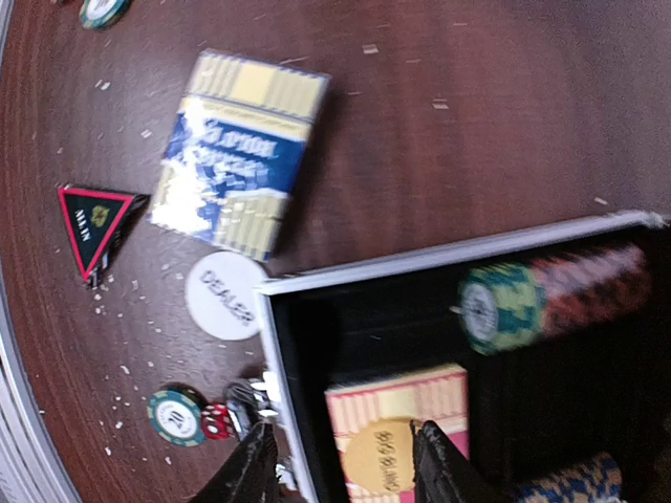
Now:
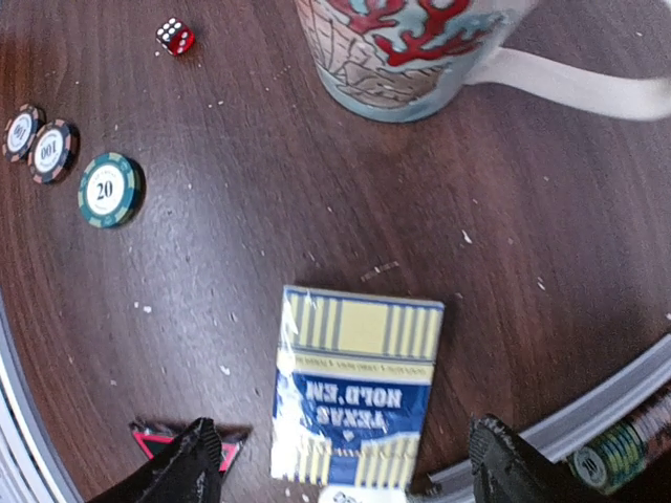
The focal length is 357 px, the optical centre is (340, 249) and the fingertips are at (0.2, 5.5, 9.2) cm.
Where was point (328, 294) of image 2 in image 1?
[235, 58]
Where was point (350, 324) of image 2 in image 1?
[244, 78]
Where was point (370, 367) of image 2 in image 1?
[252, 116]
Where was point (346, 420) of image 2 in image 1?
[220, 163]
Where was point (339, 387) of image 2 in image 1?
[224, 131]
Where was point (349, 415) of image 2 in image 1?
[225, 158]
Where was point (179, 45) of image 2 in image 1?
out of view
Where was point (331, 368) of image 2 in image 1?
[220, 113]
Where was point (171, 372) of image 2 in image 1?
[105, 138]
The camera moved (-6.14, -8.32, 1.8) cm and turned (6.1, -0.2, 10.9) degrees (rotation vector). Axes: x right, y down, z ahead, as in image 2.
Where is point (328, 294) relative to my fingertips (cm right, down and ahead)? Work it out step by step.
Match in image 1: (235, 58)
Lens distortion: too large to triangulate
Estimated depth ≈ 14.0 cm
Right of the camera = (x - centre x) · depth / focal length = (328 - 340) · 14.0 / 357 = -0.5 cm
Down from the camera = (y - centre y) · depth / focal length = (294 - 249) · 14.0 / 357 = 1.8 cm
From the fingertips = (right, down, depth) - fingertips = (-0.5, 1.8, 14.0) - (0.2, 5.5, 9.2) = (-0.7, -3.7, 4.8) cm
Between the fingers? no
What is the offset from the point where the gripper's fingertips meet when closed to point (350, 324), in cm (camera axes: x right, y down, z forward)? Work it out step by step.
Match in image 1: (244, 78)
Lens distortion: too large to triangulate
Estimated depth ≈ 13.9 cm
Right of the camera = (x - centre x) · depth / focal length = (350 - 340) · 13.9 / 357 = 0.4 cm
Down from the camera = (y - centre y) · depth / focal length = (324 - 249) · 13.9 / 357 = 2.9 cm
From the fingertips = (right, down, depth) - fingertips = (0.4, 2.9, 13.9) - (0.2, 5.5, 9.2) = (0.2, -2.6, 4.7) cm
Between the fingers? no
